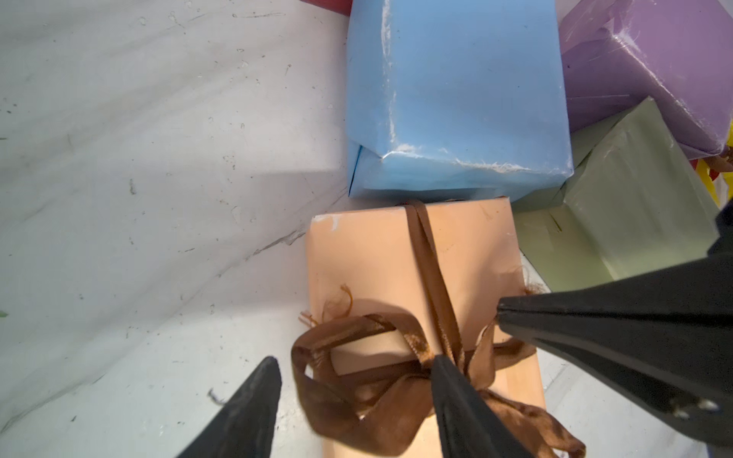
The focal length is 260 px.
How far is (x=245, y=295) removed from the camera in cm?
17.7

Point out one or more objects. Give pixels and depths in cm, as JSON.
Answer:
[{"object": "olive green box", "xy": [635, 199], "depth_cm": 18.9}, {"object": "light blue box", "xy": [456, 99], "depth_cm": 14.4}]

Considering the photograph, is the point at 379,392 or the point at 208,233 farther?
the point at 208,233

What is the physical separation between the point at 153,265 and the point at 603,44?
1.158ft

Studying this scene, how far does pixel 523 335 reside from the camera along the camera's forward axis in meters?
0.125

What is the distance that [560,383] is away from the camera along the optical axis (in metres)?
0.233

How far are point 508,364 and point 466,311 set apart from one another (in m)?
0.037

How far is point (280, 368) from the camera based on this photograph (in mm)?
178

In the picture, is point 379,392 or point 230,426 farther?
point 379,392

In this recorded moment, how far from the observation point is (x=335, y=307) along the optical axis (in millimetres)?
128

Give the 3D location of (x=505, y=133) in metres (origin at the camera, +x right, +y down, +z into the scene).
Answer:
(0.084, -0.050, 0.150)

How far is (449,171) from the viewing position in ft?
0.489

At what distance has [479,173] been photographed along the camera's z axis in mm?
153

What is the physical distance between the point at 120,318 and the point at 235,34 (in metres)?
0.200

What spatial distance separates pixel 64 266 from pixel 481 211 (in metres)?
0.253

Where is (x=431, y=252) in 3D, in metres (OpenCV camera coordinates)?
(0.039, 0.013, 0.140)

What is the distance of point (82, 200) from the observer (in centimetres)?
16.0

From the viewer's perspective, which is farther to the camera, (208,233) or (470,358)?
(208,233)
